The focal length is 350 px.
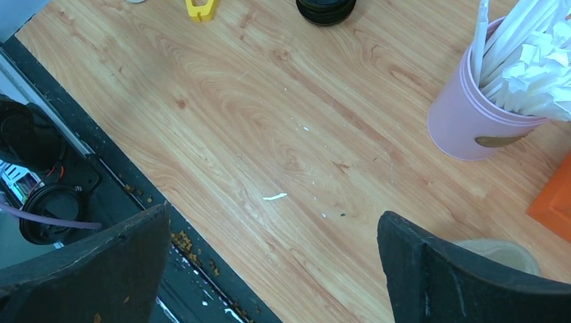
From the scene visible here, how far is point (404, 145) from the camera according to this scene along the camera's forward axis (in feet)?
1.575

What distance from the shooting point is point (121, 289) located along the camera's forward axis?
4.12 inches

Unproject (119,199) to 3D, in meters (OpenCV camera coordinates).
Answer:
(-0.248, 0.057, 0.523)

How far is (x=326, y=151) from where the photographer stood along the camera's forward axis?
0.495 m

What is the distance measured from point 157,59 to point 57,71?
0.181 metres

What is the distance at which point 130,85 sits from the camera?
57.0cm

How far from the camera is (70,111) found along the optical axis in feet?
1.912

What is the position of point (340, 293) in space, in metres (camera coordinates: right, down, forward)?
(0.071, 0.168, 0.444)

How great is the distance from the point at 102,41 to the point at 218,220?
37.6 centimetres

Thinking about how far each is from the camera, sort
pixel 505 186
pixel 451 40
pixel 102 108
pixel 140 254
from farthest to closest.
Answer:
pixel 102 108, pixel 451 40, pixel 505 186, pixel 140 254

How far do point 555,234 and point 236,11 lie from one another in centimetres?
54.8

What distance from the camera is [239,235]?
0.483 meters

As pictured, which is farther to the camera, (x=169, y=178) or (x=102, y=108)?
(x=102, y=108)

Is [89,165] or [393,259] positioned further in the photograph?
[89,165]

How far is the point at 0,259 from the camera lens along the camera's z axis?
52.6 centimetres

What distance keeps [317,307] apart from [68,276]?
409mm

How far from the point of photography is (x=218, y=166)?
1.683 ft

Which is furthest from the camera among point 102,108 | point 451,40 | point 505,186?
point 102,108

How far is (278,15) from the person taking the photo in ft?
1.842

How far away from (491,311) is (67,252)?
102 mm

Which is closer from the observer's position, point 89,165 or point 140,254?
point 140,254

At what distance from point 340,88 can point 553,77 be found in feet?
0.947

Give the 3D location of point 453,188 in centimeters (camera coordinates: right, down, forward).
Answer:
(21.9, 3.5, 45.7)
